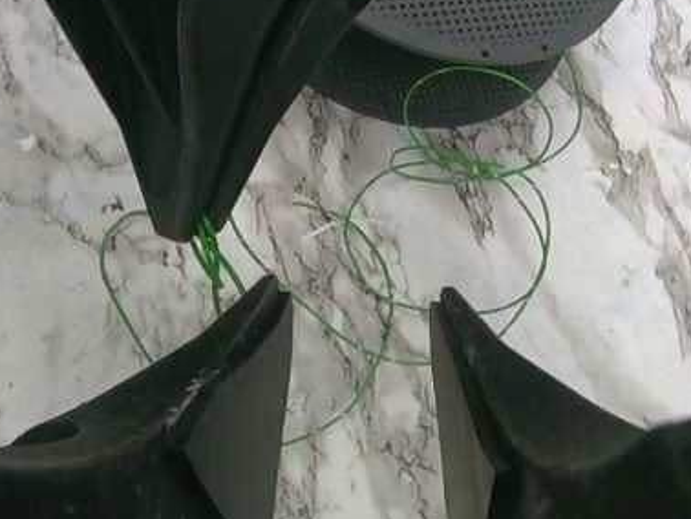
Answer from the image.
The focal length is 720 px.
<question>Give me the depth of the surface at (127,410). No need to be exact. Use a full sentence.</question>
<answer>The camera sees the surface at (127,410) at a depth of 0.09 m.</answer>
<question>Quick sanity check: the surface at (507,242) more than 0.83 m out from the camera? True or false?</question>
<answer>false</answer>
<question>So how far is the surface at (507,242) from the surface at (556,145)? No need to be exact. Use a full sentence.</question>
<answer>The actual distance between the surface at (507,242) and the surface at (556,145) is close to 0.07 m.</answer>
